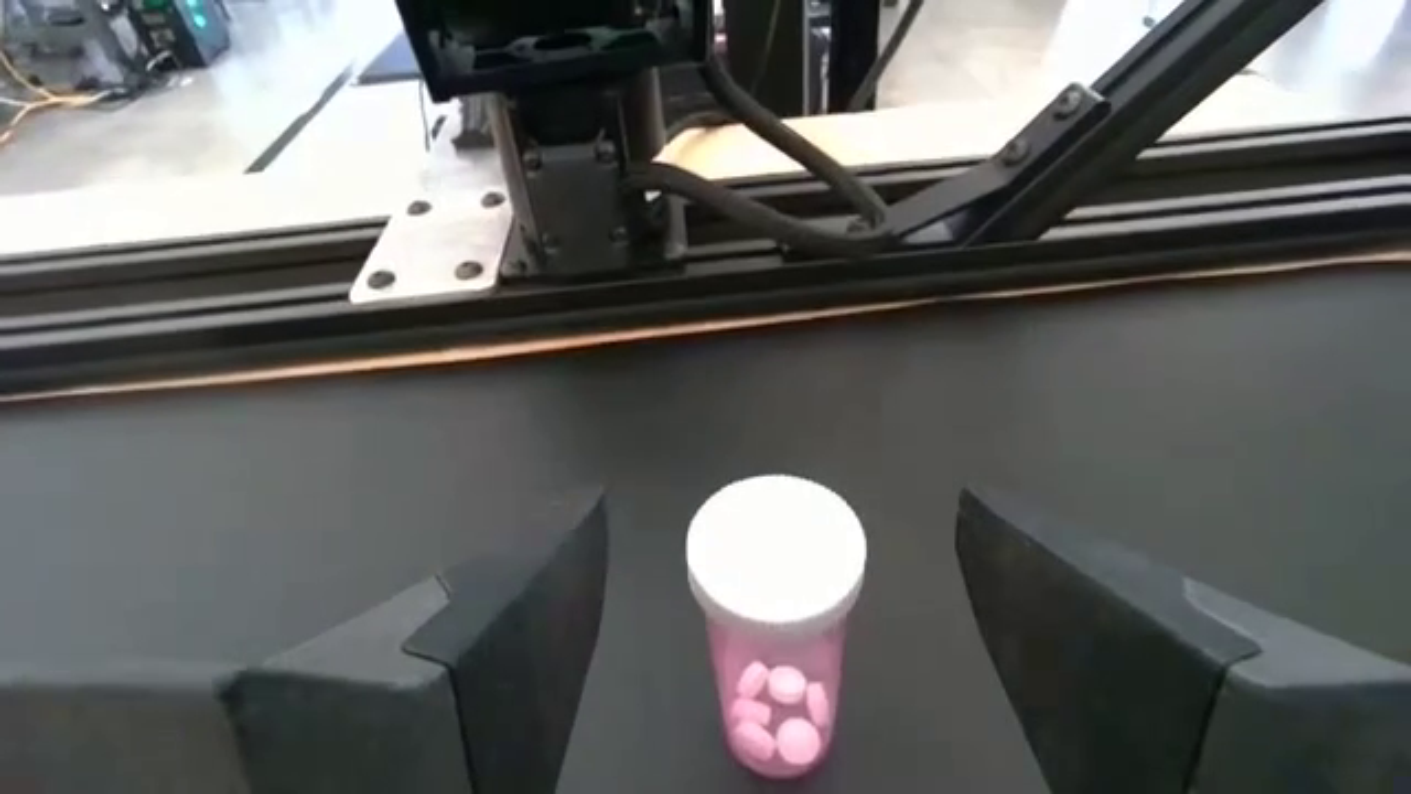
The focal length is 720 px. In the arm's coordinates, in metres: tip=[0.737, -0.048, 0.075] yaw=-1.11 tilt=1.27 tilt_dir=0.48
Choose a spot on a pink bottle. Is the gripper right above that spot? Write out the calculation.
Pink bottle: pixel (772, 618)
Spot straight below the gripper: (777, 528)
Error right in the image: about -0.003 m
Error up in the image: about -0.017 m
Image right, in the arm's axes = (cos(yaw), sin(yaw)) = (cos(-1.11), sin(-1.11)) = (0.445, -0.896)
Image up, in the arm's axes = (-sin(yaw), cos(yaw)) = (0.896, 0.445)
Move = error right * image right + error up * image up = -0.003 * (0.445, -0.896) + (-0.017) * (0.896, 0.445) = (-0.017, -0.005) m
Goal = tip + move = (0.737, -0.048) + (-0.017, -0.005) = (0.720, -0.053) m
Length of the move = sqrt((-0.017)^2 + (-0.005)^2) = 0.018 m
Lined up (within 0.02 m)? 0.018 < 0.02, so yes
